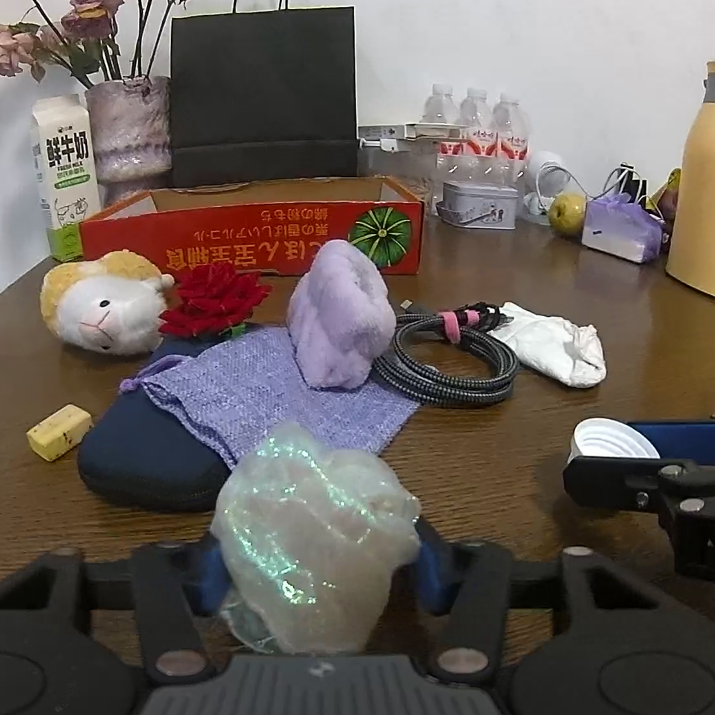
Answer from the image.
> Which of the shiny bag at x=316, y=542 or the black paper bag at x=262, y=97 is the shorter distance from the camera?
shiny bag
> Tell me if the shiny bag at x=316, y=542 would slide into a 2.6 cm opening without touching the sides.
No
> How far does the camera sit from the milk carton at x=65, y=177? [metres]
0.511
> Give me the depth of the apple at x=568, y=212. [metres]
0.608
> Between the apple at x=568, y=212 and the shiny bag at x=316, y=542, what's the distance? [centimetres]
69.5
